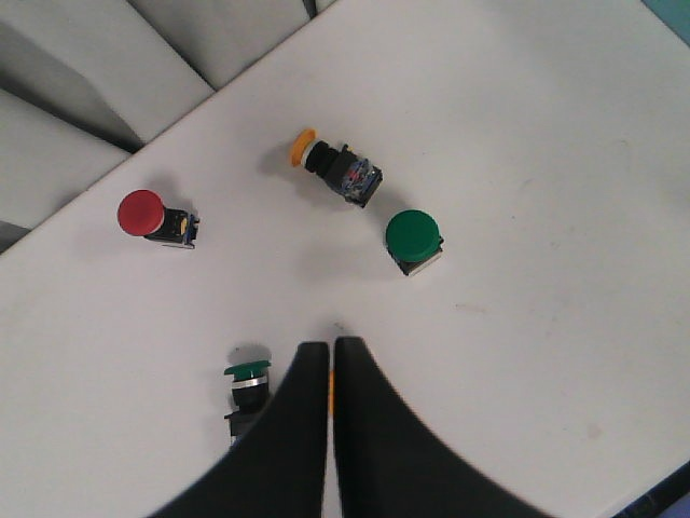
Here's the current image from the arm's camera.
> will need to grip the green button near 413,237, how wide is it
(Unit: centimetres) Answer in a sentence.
Edge to edge, the green button near 413,237 spans 3.7 cm.
